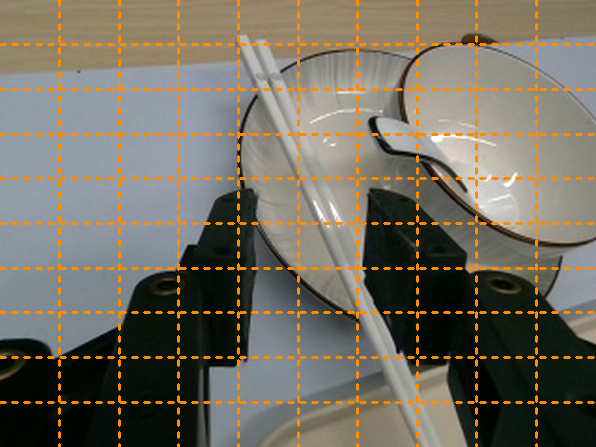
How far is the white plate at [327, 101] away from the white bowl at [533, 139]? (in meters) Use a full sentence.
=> Going straight from the white plate at [327, 101] to the white bowl at [533, 139] covers 0.118 m.
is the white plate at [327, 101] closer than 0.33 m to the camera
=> Yes
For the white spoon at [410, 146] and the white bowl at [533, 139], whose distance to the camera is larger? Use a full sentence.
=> In this photo, of the white spoon at [410, 146] and the white bowl at [533, 139], the more distant one is the white bowl.
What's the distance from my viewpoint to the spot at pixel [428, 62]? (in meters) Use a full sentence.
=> Looking through the camera, the spot at pixel [428, 62] is about 0.202 m away.
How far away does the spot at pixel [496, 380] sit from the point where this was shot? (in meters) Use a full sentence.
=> In camera coordinates, the spot at pixel [496, 380] has a depth of 0.063 m.
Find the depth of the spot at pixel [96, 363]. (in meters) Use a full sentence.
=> The spot at pixel [96, 363] lies at roughly 0.069 m from the camera.
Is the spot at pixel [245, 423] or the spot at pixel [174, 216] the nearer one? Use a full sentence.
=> Of the spot at pixel [174, 216] and the spot at pixel [245, 423], the one nearer the lens is the spot at pixel [245, 423].
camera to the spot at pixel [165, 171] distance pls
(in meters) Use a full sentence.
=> The spot at pixel [165, 171] lies at roughly 0.220 m from the camera.
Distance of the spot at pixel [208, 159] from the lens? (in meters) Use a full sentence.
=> In this image, the depth of the spot at pixel [208, 159] is roughly 0.230 m.
